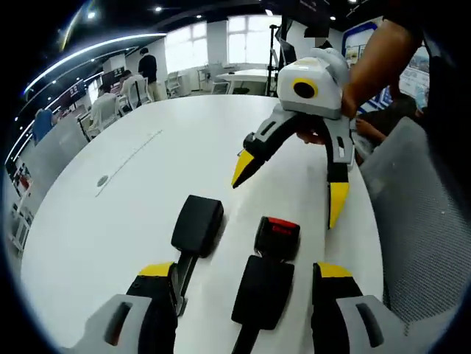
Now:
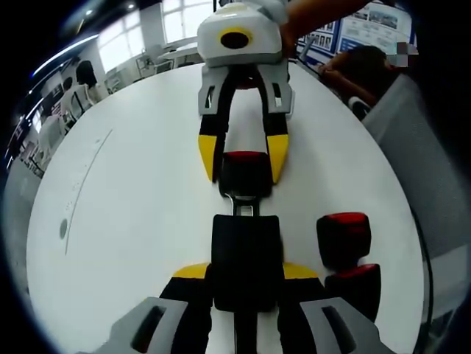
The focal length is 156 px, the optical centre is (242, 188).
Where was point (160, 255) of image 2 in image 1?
[163, 210]
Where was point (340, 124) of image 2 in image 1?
hidden
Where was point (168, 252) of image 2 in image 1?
[168, 209]
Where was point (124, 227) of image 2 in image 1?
[149, 190]
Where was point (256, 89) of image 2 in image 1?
hidden
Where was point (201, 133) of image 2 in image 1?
moved
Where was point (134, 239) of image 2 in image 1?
[152, 198]
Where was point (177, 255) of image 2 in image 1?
[172, 212]
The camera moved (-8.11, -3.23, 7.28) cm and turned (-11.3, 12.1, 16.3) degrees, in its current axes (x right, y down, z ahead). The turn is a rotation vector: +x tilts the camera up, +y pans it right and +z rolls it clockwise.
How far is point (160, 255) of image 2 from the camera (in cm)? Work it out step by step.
Same point in image 1: (163, 210)
Lens distortion: too large to triangulate
Depth by eye ≈ 12.8 cm
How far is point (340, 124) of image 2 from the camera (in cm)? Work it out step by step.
Same point in image 1: hidden, so can't triangulate
Depth by eye ≈ 22.8 cm
